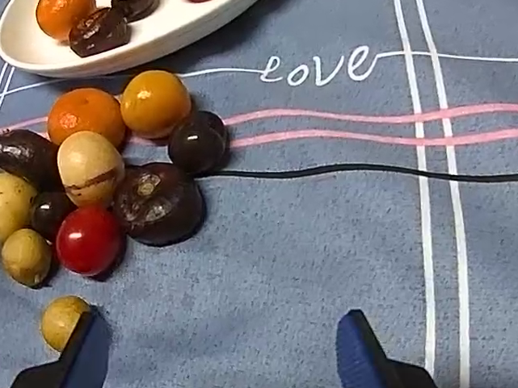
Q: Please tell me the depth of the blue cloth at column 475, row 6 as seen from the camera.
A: 24.1cm
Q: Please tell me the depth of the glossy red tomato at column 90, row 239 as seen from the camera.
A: 22.0cm
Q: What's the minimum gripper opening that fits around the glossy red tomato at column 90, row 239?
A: 3.1cm
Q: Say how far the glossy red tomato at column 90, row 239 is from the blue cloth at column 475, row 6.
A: 24.0cm
